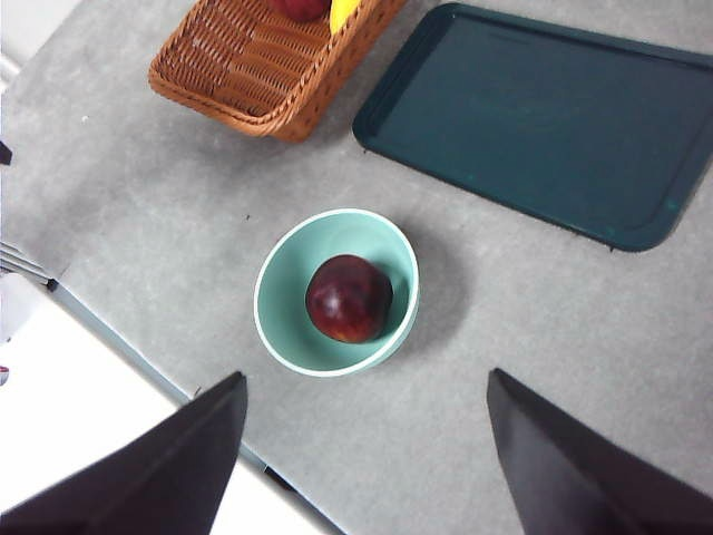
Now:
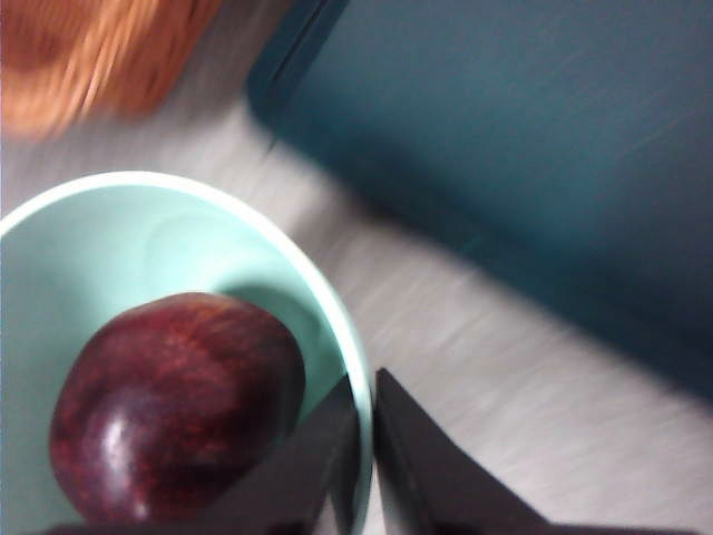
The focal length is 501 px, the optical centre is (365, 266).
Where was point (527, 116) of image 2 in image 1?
[496, 122]
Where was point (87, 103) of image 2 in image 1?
[285, 122]
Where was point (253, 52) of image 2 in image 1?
[357, 106]
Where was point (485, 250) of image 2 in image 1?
[475, 183]
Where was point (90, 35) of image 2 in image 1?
[290, 91]
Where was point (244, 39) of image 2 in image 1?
[353, 101]
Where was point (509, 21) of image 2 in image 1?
[486, 81]
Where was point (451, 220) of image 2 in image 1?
[458, 171]
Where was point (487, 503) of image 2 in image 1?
on the gripper
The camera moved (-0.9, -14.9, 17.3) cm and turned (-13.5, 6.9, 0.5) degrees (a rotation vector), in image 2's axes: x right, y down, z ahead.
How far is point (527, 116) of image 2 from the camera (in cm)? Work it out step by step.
In image 1: (496, 122)
Lens distortion: small
Corrected for the turn = (496, 122) rotated by (13.5, -6.9, -0.5) degrees = (441, -13)
Disparity in y = -13 − 116 = -129 px
Pixels from centre = -13 − 266 = -279 px
Depth = (focal length × move down − pixels from centre × move ahead) ÷ disparity = (501 × (-14.9) − (-279) × 17.3) ÷ (-129) = (-7464.9 − (-4826.7)) ÷ (-129) = -2638.2 ÷ (-129) = 20.5 cm
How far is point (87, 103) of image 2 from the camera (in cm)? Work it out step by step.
In image 1: (285, 122)
Lens distortion: small
Corrected for the turn = (285, 122) rotated by (13.5, -6.9, -0.5) degrees = (207, -24)
Disparity in y = -24 − 103 = -127 px
Pixels from centre = -24 − 266 = -290 px
Depth = (focal length × move down − pixels from centre × move ahead) ÷ disparity = (501 × (-14.9) − (-290) × 17.3) ÷ (-127) = (-7464.9 − (-5017)) ÷ (-127) = -2447.9 ÷ (-127) = 19.3 cm
